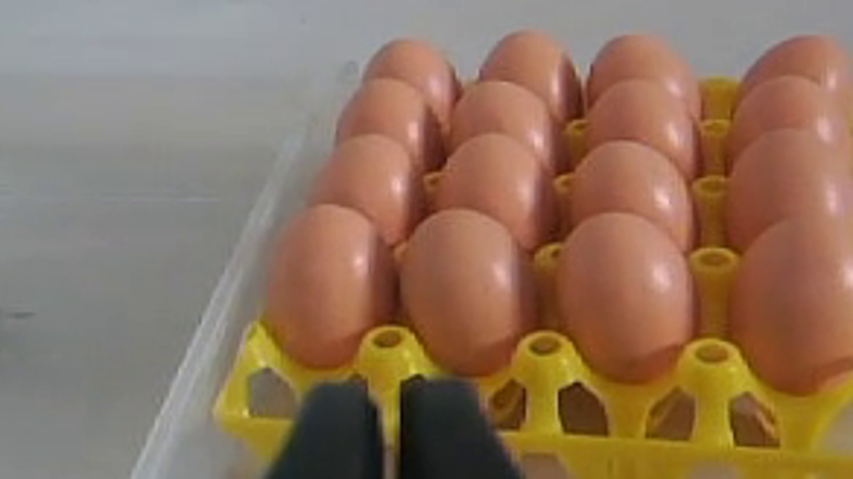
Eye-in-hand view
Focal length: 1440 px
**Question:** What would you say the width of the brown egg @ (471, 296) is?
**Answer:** About 0.04 m.

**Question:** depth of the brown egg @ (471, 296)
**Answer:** About 0.42 m.

